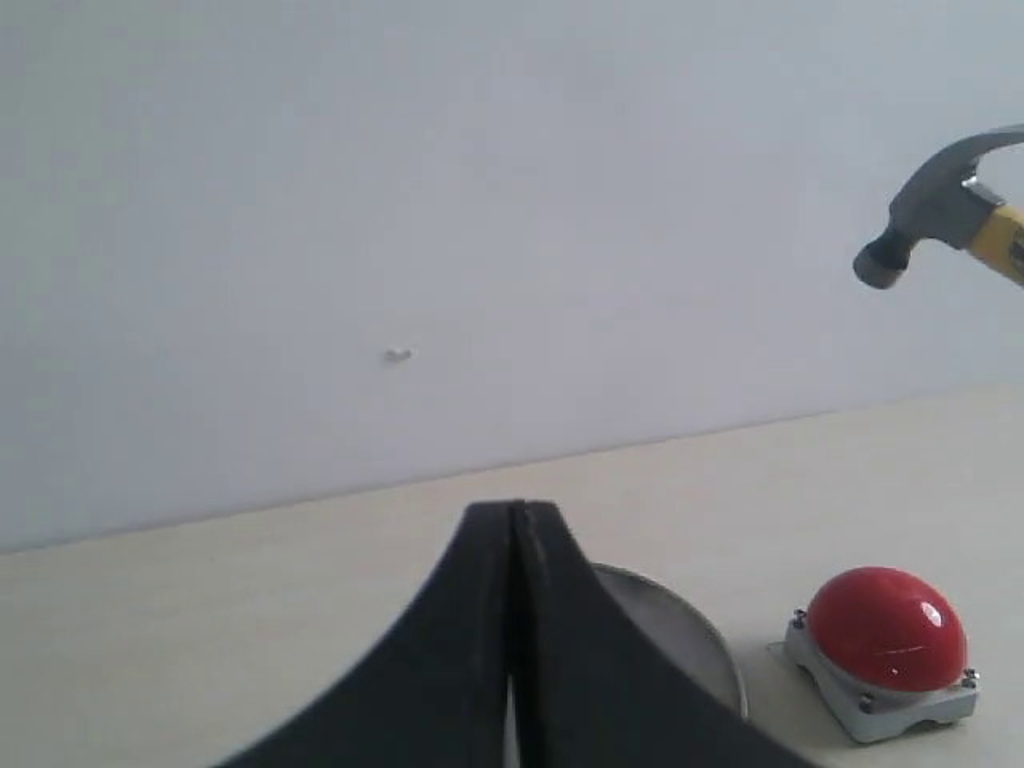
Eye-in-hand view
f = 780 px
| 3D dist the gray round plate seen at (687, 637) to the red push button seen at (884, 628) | 120 mm |
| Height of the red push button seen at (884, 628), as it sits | 76 mm |
